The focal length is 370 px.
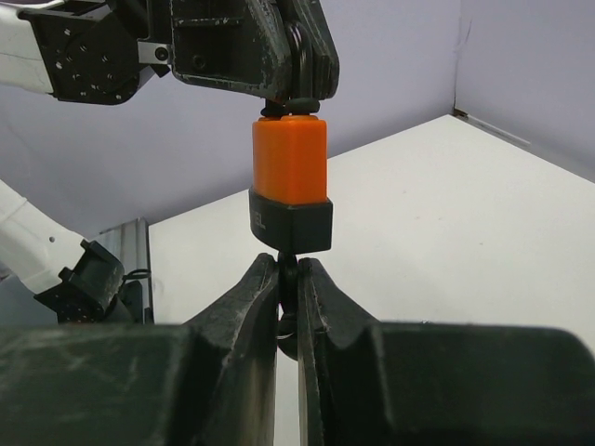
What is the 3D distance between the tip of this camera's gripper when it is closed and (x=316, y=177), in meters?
0.05

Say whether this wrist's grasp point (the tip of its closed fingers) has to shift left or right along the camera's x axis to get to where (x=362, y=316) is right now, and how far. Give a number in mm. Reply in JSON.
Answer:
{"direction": "right", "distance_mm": 18}

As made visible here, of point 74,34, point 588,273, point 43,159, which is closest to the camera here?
point 74,34

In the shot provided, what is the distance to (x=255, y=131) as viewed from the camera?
0.12 metres

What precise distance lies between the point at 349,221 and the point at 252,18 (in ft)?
1.66

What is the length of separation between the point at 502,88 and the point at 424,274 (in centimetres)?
45.8

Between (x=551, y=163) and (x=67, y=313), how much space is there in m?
0.76

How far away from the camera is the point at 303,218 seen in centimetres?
11.7

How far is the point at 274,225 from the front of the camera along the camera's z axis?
122mm

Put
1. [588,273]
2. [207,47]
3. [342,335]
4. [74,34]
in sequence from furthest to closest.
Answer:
[588,273], [74,34], [207,47], [342,335]

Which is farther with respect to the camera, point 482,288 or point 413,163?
point 413,163

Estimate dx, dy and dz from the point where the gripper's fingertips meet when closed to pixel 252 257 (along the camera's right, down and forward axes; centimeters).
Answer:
(-6.7, 4.3, 44.2)

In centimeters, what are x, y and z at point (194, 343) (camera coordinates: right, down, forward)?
(-1.0, 1.3, 3.7)

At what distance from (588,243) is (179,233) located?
0.64 meters

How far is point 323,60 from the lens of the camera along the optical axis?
11.4cm

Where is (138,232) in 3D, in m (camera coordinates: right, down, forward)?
(-0.306, 0.025, 0.707)

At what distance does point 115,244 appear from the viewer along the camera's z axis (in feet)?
2.27

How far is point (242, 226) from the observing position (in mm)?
661

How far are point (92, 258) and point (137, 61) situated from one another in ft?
0.94

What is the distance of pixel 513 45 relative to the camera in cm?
64.9

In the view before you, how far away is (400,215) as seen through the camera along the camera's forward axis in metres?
0.59

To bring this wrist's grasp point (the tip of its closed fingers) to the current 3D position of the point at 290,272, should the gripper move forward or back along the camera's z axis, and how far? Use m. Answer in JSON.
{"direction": "back", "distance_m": 0.023}

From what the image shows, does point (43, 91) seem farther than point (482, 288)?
No

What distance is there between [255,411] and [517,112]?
31.47 inches

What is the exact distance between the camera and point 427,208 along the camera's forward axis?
593 mm

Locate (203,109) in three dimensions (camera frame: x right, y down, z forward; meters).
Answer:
(-0.171, -0.206, 0.676)
